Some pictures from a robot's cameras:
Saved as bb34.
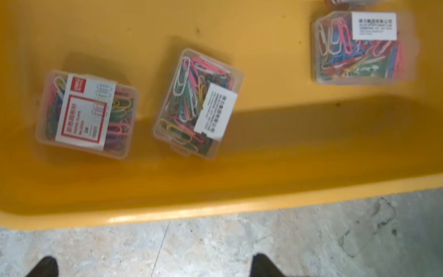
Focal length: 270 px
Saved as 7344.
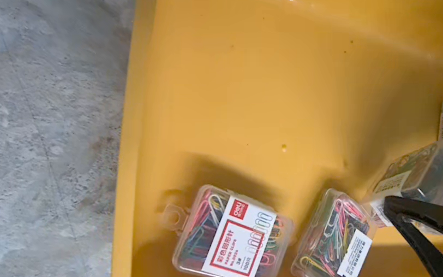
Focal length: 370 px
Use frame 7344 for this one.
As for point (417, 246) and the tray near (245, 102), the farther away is the tray near (245, 102).
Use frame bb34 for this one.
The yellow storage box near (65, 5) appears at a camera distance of 19.3 centimeters.
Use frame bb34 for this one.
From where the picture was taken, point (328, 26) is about 23.4 centimeters away.
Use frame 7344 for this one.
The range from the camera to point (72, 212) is 24.1 centimeters.
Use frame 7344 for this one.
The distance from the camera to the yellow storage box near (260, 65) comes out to 27.5 centimeters.
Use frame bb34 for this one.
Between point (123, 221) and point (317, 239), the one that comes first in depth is point (123, 221).
